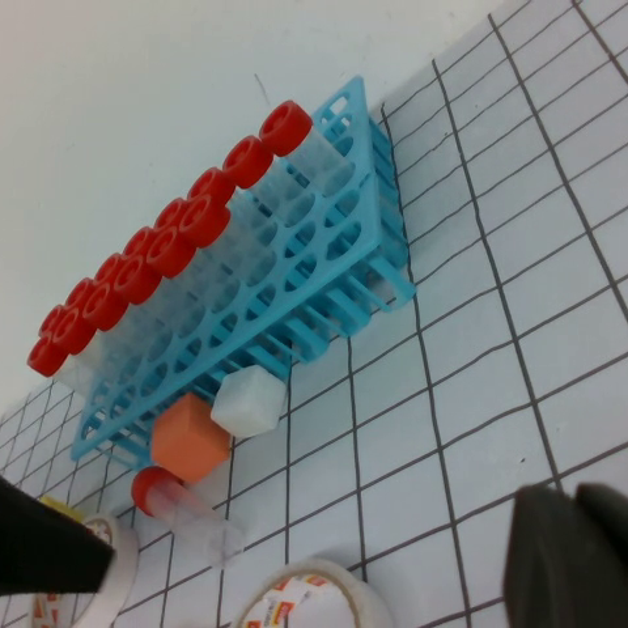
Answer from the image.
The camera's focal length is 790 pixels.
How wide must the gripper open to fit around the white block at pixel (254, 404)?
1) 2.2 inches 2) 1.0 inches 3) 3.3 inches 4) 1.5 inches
4
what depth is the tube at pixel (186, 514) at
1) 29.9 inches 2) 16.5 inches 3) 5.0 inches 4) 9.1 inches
2
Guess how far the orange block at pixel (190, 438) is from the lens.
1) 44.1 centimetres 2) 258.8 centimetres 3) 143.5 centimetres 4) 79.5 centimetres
1
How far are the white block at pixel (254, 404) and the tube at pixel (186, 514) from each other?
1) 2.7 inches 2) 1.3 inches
1
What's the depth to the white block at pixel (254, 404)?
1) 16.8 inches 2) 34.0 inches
1
